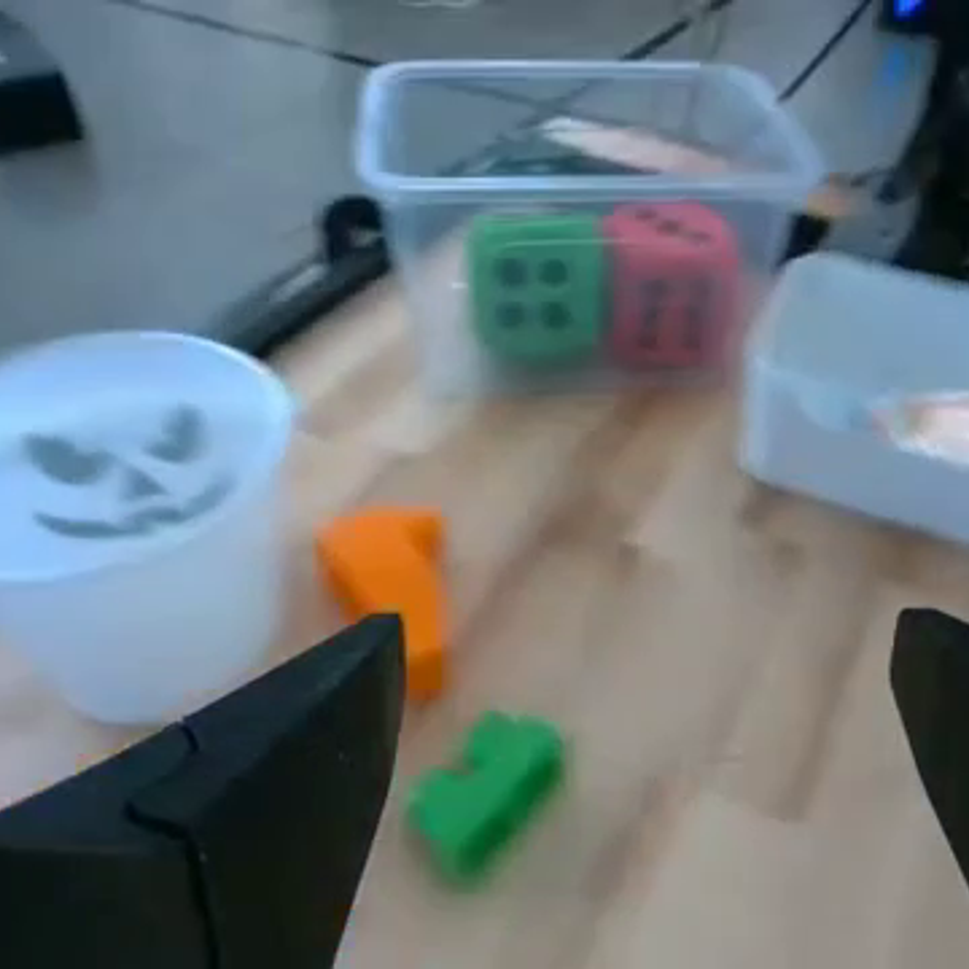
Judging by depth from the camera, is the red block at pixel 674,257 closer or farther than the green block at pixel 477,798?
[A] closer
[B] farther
B
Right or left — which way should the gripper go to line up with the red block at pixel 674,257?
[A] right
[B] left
A
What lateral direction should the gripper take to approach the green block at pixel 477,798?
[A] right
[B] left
B
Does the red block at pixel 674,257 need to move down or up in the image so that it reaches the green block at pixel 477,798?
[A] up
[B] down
B
